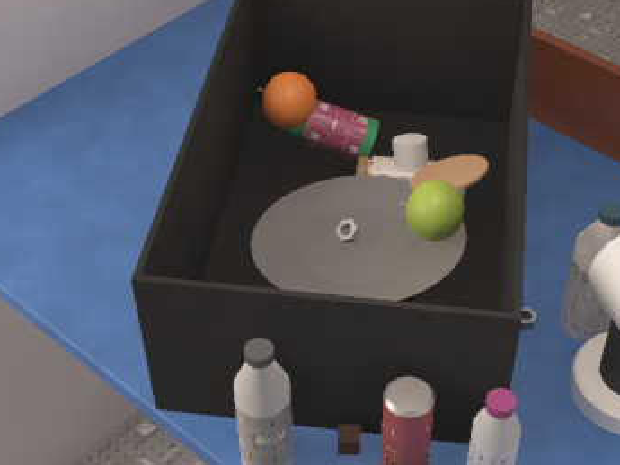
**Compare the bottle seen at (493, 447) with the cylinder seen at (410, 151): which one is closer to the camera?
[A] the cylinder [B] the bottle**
B

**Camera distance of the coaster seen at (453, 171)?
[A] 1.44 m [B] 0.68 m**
A

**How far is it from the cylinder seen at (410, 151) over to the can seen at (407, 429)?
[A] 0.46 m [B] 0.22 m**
A

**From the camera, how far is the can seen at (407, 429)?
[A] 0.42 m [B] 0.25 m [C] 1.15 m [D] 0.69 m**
C

